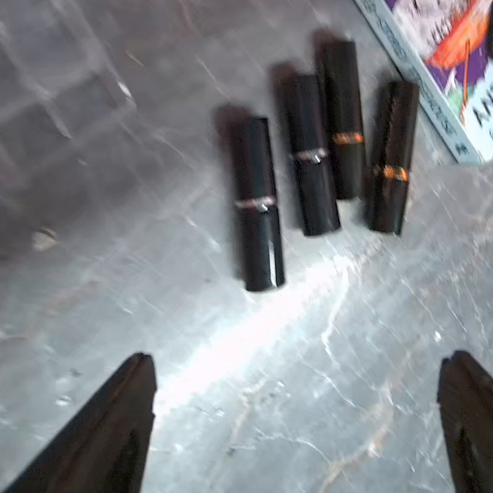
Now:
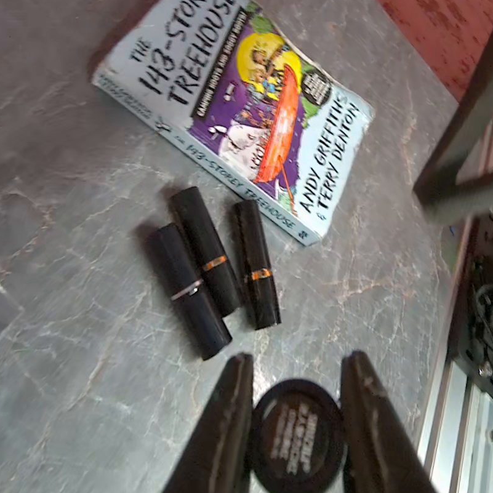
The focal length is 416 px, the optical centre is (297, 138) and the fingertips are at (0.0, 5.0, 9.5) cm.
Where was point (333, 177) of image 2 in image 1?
out of view
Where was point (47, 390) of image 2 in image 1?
[146, 192]
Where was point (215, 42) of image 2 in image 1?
out of view
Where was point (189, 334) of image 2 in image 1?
[296, 202]
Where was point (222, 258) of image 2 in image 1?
[357, 137]
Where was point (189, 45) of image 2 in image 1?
out of view
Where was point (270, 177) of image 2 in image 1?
[447, 63]
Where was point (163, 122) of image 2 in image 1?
out of view
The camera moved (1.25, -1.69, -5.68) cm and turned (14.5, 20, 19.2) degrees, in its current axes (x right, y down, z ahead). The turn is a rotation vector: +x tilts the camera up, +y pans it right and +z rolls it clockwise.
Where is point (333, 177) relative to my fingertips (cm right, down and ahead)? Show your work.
Match in image 1: out of view, so can't triangulate
Depth by eye ≈ 34.4 cm
Right of the camera ≈ 3.0 cm
Down from the camera ≈ 3.0 cm
From the fingertips = (right, down, depth) - fingertips = (3.0, 3.0, 34.4) - (0.0, 5.0, 9.5) = (3.0, -2.0, 24.9) cm
Between the fingers? no
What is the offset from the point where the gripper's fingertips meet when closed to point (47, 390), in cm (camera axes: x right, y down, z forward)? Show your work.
Match in image 1: (146, 192)
Lens distortion: small
Corrected for the turn = (146, 192) rotated by (-14.5, -20, -19.2) degrees = (-16, 424)
Shift in x = -16 - 47 = -63 px
Pixels from centre = -16 - 297 = -313 px
Depth = (focal length · move right - pixels from centre · move ahead) / shift = (416 · 1.25 - (-313) · (-5.68)) / (-63) = (520 - 1777.84) / (-63) = -1257.84 / (-63) = 20.0 cm
Right of the camera ≈ -12.1 cm
Down from the camera ≈ 11.4 cm
From the fingertips = (right, down, depth) - fingertips = (-12.1, 11.4, 20.0) - (0.0, 5.0, 9.5) = (-12.1, 6.4, 10.5) cm
Between the fingers? no
